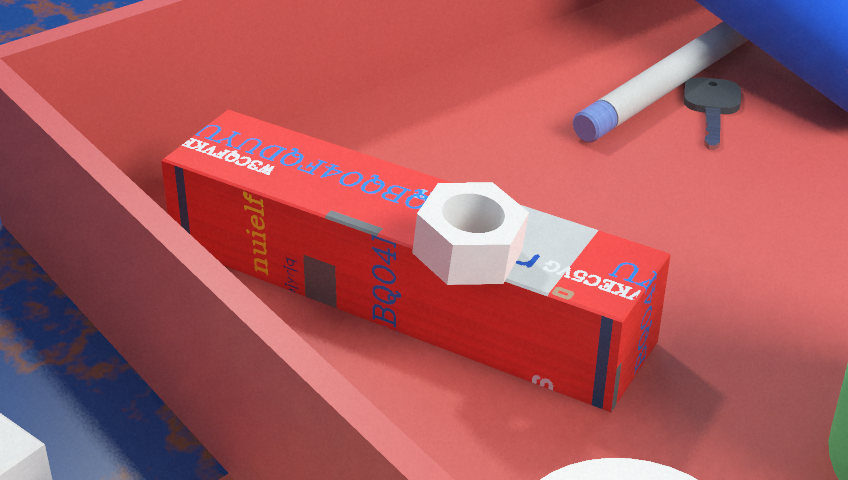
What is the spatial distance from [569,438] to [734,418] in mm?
56

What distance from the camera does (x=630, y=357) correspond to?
463mm

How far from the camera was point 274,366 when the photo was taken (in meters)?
0.382

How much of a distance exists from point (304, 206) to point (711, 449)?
0.525ft

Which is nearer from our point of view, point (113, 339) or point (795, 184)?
point (113, 339)

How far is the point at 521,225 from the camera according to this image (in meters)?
0.451

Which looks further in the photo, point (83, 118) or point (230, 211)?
point (83, 118)

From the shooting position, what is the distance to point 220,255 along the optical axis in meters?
0.522

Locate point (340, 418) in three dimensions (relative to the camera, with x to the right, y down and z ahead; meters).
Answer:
(-0.021, 0.046, 0.360)

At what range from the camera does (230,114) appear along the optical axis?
535mm

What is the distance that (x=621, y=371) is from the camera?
458 millimetres

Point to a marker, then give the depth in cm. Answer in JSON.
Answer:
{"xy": [655, 82], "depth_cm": 61.1}

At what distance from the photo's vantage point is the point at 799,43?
58.9cm

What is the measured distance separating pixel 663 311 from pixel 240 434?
6.62 inches

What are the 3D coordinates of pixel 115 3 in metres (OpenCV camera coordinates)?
(-0.155, -0.119, 0.702)

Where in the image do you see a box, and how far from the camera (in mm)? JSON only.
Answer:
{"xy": [368, 268], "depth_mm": 485}

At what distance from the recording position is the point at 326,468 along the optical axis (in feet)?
1.244

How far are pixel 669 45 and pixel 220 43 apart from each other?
224mm

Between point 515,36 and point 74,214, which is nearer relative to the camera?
point 74,214
